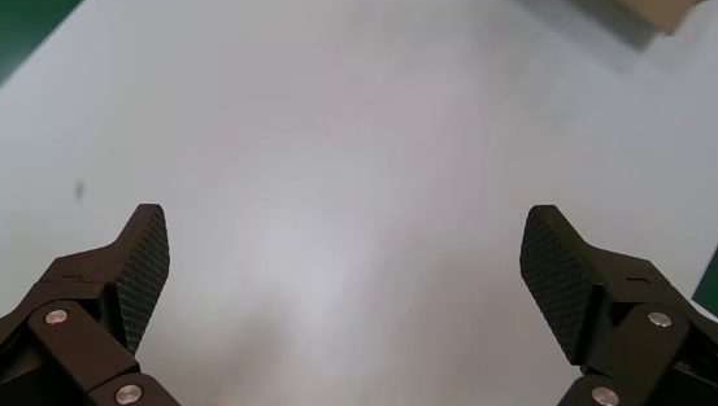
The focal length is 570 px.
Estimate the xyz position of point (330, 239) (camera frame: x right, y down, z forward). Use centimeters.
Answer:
(-2.2, 2.7, 42.6)

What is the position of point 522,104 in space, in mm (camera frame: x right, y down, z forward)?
(134, -82, 478)

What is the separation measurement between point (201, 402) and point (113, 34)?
272mm

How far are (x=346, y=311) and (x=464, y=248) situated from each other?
0.108m

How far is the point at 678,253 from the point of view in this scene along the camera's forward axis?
0.512 metres

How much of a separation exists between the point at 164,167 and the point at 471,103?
24.7 centimetres

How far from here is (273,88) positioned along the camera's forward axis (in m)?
0.420

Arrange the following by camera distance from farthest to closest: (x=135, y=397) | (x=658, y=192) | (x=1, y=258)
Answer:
(x=658, y=192) → (x=1, y=258) → (x=135, y=397)

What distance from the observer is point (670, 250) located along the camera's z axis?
0.509 meters

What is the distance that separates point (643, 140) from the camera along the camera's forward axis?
1.670 feet

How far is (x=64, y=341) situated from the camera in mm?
95

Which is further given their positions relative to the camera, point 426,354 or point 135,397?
point 426,354

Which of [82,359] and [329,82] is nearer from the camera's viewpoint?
[82,359]

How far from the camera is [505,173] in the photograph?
0.470 metres

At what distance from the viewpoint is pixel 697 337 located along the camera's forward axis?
110 mm

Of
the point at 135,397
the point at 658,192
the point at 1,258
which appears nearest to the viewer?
the point at 135,397

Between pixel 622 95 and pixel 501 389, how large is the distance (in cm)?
27.2

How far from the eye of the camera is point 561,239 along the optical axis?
14.2 centimetres

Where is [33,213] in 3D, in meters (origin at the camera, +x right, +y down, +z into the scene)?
(-0.224, 0.007, 0.369)

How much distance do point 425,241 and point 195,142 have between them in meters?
0.191

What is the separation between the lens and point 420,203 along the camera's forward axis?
0.448 m

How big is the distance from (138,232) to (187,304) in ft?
0.904
